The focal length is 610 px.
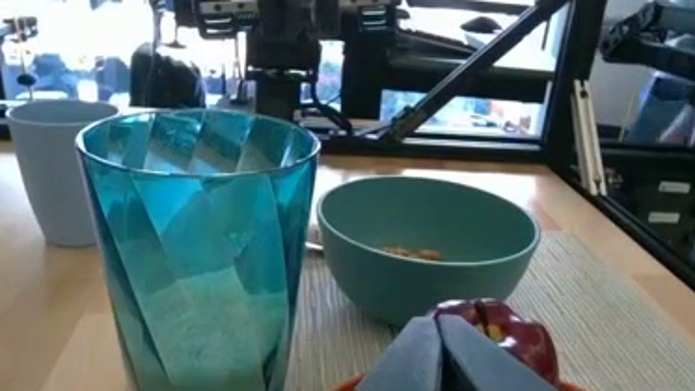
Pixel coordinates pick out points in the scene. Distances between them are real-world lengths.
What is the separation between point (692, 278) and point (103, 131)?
483mm

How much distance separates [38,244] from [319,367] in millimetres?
268

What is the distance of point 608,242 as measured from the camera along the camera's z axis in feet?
1.871

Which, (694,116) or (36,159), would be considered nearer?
(36,159)

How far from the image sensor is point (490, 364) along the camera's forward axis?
0.081m

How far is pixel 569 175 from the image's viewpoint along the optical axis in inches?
29.61

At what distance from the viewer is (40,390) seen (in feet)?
1.076

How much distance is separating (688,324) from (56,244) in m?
0.495

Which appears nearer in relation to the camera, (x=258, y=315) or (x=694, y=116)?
(x=258, y=315)

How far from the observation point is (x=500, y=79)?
41.77 inches

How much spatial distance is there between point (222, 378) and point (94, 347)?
172 mm

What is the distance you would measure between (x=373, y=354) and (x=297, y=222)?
177mm

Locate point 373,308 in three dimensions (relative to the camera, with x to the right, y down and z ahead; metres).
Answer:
(0.017, 0.072, 0.383)

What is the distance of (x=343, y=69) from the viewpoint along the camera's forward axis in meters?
1.105

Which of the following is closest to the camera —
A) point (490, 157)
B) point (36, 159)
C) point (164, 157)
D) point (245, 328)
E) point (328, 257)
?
point (245, 328)

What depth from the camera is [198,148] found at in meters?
0.278

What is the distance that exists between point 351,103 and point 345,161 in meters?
0.403

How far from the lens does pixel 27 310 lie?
40.0 centimetres

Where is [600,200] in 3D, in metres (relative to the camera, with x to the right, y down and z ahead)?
(0.292, 0.005, 0.679)

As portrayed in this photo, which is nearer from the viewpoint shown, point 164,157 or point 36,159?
point 164,157

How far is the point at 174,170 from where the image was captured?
10.76 inches

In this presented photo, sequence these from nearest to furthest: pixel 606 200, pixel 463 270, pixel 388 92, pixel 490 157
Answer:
pixel 463 270 → pixel 606 200 → pixel 490 157 → pixel 388 92

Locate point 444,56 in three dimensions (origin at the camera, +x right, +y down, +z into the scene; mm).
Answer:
(181, -256, 1126)
